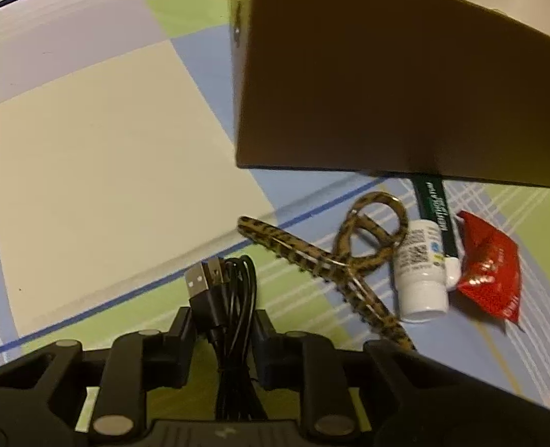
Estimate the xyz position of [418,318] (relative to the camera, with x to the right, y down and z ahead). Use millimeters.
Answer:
(75, 48, 181)

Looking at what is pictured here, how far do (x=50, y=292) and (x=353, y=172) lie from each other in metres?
0.182

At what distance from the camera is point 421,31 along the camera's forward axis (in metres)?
0.131

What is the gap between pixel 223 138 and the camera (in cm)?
22.0

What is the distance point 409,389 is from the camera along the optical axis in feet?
0.235

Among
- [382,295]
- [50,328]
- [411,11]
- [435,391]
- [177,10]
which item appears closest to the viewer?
[435,391]

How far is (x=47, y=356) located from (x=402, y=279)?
0.157m

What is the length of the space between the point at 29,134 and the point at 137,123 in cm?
7.3

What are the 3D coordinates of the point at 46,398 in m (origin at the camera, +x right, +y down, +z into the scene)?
(-0.044, 0.035, 0.059)

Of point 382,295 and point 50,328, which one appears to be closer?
point 50,328

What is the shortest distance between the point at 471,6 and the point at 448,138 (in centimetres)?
8.9

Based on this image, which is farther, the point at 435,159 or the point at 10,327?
the point at 435,159

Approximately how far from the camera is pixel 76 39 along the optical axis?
0.817 ft

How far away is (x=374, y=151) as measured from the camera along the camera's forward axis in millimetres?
205

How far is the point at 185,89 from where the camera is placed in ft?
0.771

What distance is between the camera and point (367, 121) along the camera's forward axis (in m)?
0.181

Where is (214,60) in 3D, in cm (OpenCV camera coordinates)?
(-4.1, -11.7, 25.3)

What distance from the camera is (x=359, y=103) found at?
170 mm

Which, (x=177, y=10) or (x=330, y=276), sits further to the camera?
(x=177, y=10)

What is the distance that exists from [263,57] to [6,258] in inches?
6.41

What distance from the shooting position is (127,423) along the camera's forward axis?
0.191 ft

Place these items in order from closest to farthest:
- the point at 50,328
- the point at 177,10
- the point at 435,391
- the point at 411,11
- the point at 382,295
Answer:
1. the point at 435,391
2. the point at 411,11
3. the point at 50,328
4. the point at 382,295
5. the point at 177,10

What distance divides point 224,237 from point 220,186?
0.031 meters
